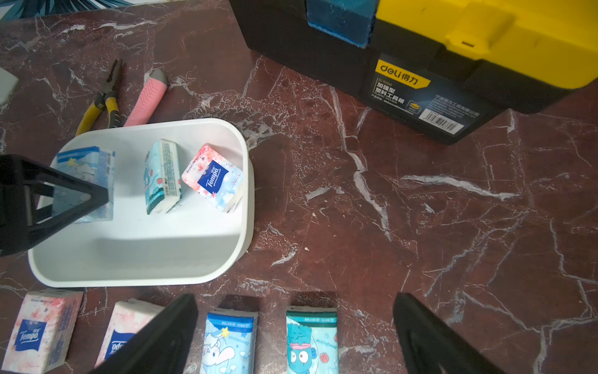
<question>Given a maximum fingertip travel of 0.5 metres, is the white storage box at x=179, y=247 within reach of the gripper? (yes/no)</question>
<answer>yes</answer>
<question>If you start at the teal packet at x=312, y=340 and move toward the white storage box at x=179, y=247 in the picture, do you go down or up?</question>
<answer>up</answer>
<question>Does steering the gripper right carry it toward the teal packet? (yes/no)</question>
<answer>yes</answer>
